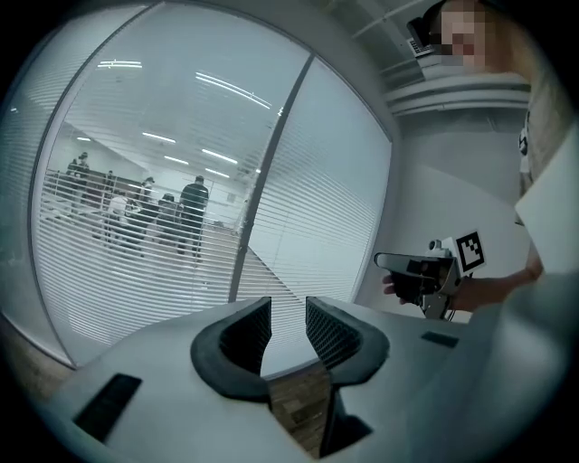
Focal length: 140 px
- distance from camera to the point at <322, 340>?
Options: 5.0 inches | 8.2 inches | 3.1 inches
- 3.1 inches
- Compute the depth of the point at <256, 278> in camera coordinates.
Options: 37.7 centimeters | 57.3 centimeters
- 57.3 centimeters
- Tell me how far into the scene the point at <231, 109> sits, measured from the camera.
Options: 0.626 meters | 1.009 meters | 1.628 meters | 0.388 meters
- 0.388 meters
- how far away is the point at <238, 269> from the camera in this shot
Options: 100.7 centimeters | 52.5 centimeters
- 52.5 centimeters
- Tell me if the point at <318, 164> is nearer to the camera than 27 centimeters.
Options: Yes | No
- No
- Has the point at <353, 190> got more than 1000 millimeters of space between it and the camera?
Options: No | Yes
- No
